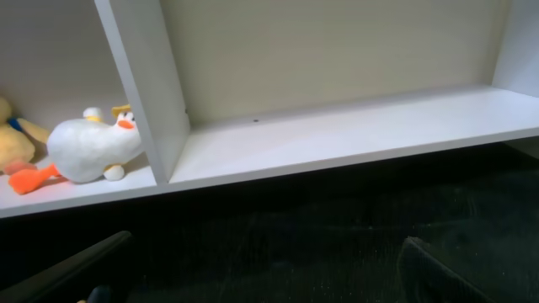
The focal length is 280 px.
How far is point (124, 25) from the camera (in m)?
0.24
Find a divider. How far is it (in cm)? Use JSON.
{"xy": [131, 17], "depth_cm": 26.4}
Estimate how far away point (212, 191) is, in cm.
44.4
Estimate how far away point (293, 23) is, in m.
0.39
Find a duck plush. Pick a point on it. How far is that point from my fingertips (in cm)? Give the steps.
Where the fingertips would meet: pixel (268, 238), depth ~ 9.9 cm
Duck plush: pixel (90, 146), depth ~ 29.8 cm
Ahead = object depth - fingertip depth = 29.8 - 9.9 = 19.9 cm
Right of the fingertips ~ -19.3 cm
Down from the fingertips ~ -3.9 cm
Distance = sqrt(ahead**2 + right**2 + down**2) = sqrt(19.9**2 + (-19.3)**2 + (-3.9)**2) = 28.0 cm
